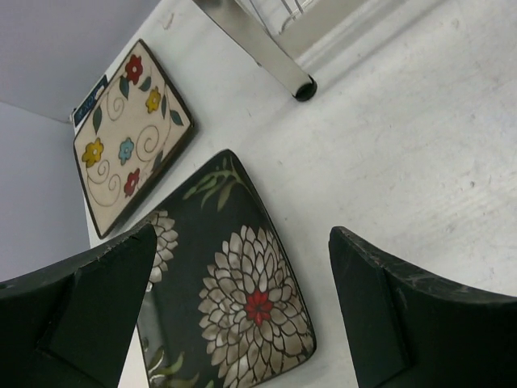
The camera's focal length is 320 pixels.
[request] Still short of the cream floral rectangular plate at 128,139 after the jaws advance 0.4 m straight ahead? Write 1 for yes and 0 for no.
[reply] 0
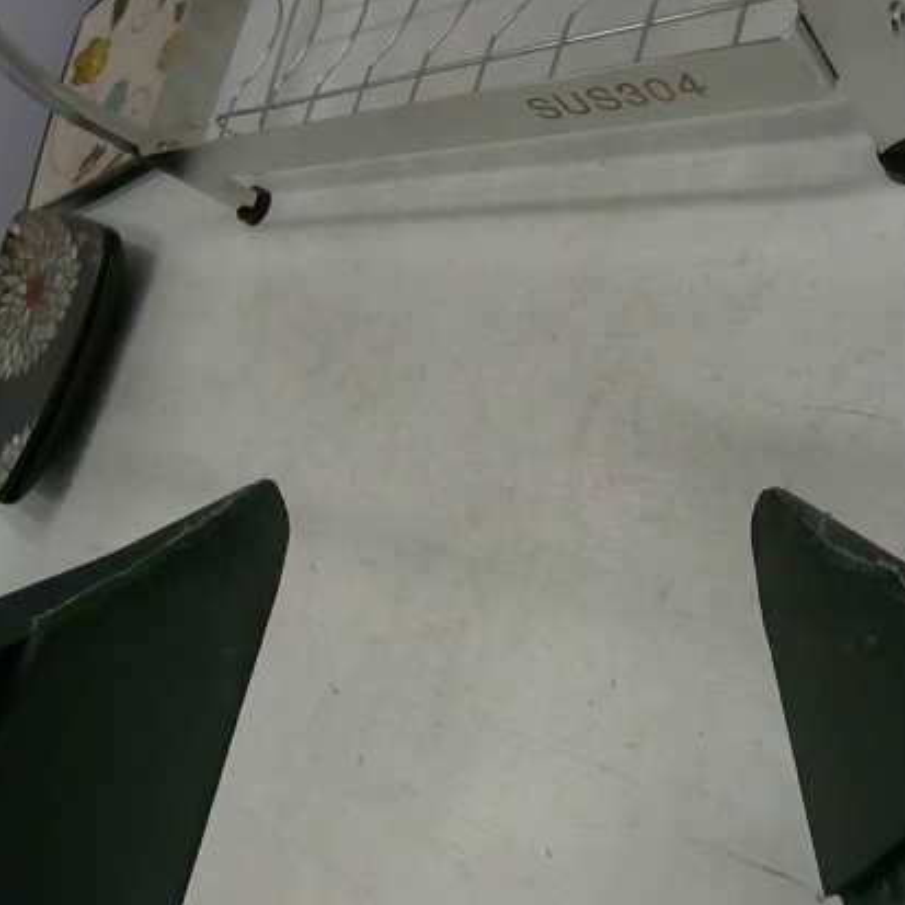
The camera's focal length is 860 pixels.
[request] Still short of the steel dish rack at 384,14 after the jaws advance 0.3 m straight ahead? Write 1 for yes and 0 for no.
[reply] 1
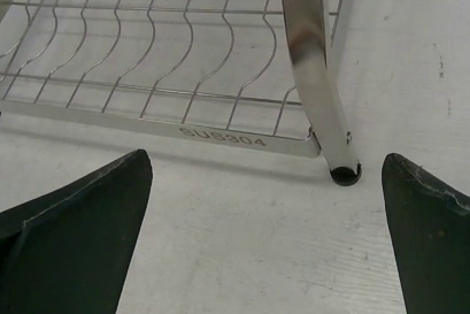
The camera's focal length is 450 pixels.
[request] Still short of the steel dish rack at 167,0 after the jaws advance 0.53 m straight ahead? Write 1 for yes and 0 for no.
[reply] 0
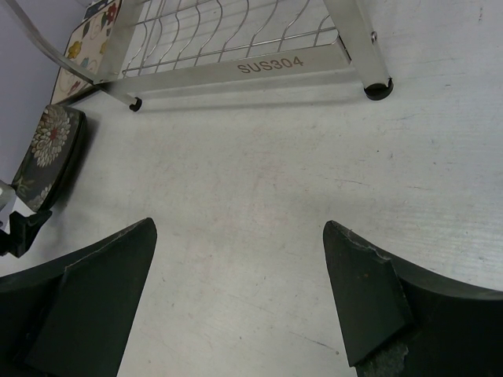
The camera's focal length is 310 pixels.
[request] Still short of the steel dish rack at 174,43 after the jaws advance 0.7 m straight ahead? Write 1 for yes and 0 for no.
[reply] 0
